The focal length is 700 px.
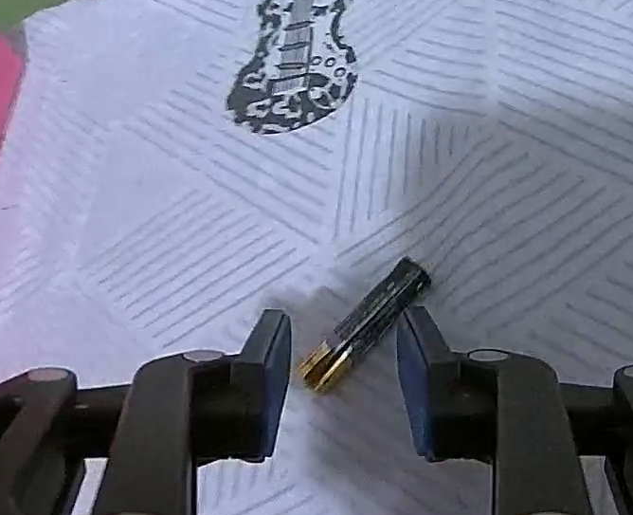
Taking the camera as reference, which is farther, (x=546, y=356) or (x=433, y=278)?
(x=433, y=278)

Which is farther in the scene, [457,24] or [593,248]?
[457,24]

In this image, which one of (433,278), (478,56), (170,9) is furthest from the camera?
(170,9)

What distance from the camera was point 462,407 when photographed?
9.7 centimetres

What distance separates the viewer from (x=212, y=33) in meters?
0.27

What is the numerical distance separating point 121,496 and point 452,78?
0.17 meters

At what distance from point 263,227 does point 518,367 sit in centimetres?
13.2

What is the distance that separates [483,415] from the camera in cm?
9.6

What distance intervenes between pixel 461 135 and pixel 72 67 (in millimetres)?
186

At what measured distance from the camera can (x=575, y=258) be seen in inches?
6.73

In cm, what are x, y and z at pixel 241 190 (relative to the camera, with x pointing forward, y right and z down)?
(22.7, -2.4, -2.1)

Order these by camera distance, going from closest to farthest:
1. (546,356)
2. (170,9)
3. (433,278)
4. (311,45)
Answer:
1. (546,356)
2. (433,278)
3. (311,45)
4. (170,9)

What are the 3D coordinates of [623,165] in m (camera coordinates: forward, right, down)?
(0.175, 0.081, -0.023)

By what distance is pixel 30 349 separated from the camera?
9.31 inches

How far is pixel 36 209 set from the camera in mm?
267

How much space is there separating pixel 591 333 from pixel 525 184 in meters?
0.05

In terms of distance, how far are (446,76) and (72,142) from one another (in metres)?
0.15

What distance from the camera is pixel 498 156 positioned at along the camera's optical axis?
0.19m

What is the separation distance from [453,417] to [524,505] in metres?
0.03

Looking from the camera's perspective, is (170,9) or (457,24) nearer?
(457,24)

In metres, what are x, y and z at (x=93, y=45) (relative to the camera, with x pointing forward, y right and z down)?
(0.297, -0.101, -0.093)

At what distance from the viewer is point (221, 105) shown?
24.8 cm

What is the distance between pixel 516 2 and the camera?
0.692ft
